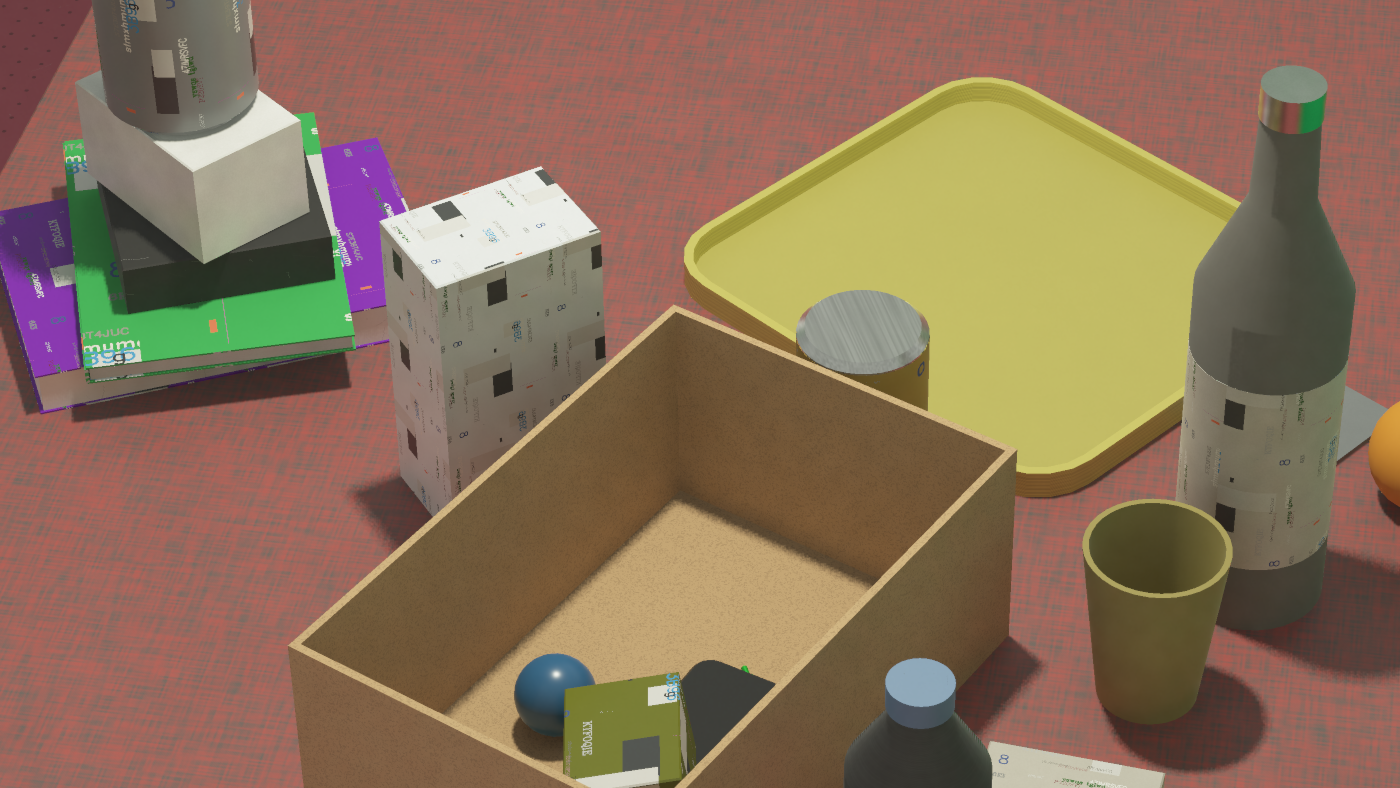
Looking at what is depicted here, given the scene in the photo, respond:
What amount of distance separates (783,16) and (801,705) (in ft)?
2.319

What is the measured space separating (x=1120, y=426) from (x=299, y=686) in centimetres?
50.3

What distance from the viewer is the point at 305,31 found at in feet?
7.709

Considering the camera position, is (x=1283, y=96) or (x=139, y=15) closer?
(x=1283, y=96)

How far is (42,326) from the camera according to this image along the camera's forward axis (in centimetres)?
208.9

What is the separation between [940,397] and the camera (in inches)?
81.37

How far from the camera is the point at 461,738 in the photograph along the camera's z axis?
67.40 inches

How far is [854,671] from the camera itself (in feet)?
5.859

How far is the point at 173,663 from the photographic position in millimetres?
1921

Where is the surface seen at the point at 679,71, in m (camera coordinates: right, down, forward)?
(-0.012, -0.191, 2.311)

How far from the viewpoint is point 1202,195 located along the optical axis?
218.7cm

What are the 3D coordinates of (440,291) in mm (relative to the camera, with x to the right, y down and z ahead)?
(-125, -49, 1883)

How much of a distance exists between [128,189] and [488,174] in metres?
0.233

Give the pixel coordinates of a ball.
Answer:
(548,691)

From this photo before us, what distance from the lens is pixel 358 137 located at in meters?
2.264

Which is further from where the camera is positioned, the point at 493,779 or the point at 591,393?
the point at 591,393

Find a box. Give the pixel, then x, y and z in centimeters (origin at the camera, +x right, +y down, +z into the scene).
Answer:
(487, 324), at (-10.4, -3.4, 191.0)

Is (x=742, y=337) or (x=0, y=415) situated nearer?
(x=742, y=337)

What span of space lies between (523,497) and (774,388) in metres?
0.141
